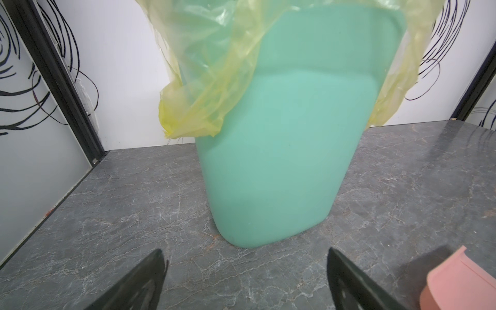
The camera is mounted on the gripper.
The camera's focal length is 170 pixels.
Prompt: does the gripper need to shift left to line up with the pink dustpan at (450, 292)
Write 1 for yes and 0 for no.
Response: 0

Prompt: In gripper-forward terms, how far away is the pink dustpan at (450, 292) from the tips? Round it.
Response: 4 centimeters

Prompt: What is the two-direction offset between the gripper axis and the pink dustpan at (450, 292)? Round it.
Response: 23 centimeters to the right and 12 centimeters down

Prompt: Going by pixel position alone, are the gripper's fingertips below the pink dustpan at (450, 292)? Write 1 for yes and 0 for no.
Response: 0

